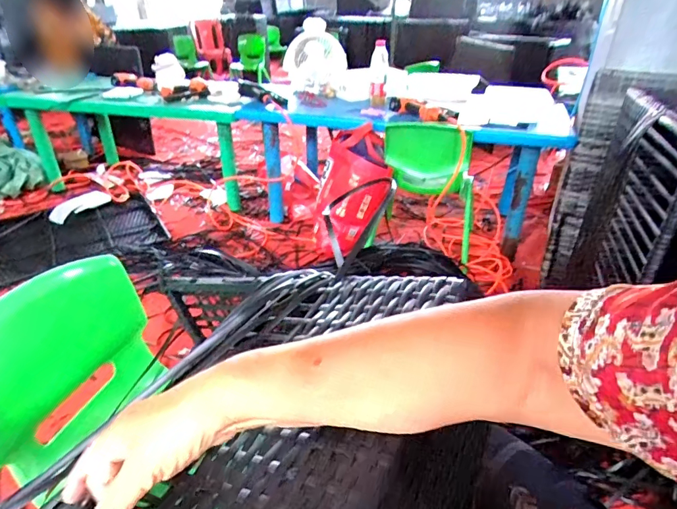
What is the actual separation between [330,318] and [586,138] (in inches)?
46.89

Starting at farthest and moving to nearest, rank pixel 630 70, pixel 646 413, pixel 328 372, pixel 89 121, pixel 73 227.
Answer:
pixel 89 121 → pixel 73 227 → pixel 630 70 → pixel 328 372 → pixel 646 413

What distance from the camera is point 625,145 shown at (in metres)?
0.818

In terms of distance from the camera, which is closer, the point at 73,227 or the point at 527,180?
the point at 527,180

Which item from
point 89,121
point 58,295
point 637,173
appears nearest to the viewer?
point 58,295

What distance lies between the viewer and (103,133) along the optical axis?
2364 millimetres

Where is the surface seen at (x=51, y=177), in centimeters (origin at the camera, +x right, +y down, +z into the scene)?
(-137.0, -36.6, 210.8)

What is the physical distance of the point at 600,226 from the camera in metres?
0.995

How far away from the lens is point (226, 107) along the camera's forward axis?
1739 mm

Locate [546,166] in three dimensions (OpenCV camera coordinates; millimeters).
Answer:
(1040, -439, 2207)

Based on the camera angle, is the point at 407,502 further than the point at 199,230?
No

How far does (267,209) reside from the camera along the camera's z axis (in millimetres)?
1874

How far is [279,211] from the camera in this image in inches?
72.94

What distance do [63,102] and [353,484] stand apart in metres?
2.217

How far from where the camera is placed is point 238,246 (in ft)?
5.600

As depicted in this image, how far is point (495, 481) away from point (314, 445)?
0.241m

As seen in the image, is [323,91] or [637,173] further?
[323,91]

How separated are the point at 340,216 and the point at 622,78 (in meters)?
0.911

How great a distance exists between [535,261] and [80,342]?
1.437m

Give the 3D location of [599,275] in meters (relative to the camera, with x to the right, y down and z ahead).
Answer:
(0.679, 0.054, 1.151)

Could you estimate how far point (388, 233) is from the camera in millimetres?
1753

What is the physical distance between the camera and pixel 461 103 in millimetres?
1705

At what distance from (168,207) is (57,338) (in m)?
1.396
